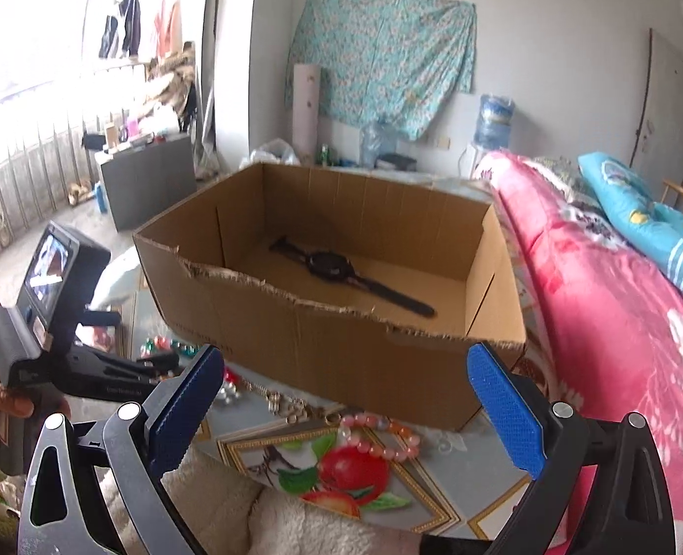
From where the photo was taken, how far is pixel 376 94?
1930 mm

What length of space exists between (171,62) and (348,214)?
2209 mm

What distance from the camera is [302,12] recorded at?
5.357 feet

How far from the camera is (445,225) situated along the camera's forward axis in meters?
0.345

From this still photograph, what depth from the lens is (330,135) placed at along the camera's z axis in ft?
7.188

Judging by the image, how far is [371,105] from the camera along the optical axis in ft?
6.533

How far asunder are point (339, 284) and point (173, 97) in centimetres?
206.8

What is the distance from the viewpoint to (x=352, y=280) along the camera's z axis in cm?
36.0

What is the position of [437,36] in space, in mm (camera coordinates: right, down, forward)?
(670, -1687, 1551)

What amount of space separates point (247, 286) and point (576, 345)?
1.255ft

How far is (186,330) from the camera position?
0.258 metres

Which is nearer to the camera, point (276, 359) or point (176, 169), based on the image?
point (276, 359)

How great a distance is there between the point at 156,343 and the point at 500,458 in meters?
0.330

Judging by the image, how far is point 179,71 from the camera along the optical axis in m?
1.545

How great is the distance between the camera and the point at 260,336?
0.216 metres

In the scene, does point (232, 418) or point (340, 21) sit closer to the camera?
point (232, 418)

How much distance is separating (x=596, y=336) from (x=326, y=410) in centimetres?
33.3

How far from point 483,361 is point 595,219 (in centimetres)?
75.6

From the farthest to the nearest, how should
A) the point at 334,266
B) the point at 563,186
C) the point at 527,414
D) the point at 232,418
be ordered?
1. the point at 563,186
2. the point at 334,266
3. the point at 232,418
4. the point at 527,414

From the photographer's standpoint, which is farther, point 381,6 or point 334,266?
point 381,6

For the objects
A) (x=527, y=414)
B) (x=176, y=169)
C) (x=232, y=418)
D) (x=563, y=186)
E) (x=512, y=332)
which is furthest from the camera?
(x=176, y=169)

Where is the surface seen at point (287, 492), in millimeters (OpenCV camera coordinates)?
(-38, 152, 172)

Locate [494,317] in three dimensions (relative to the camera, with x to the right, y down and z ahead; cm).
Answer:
(12.0, 3.3, 21.5)
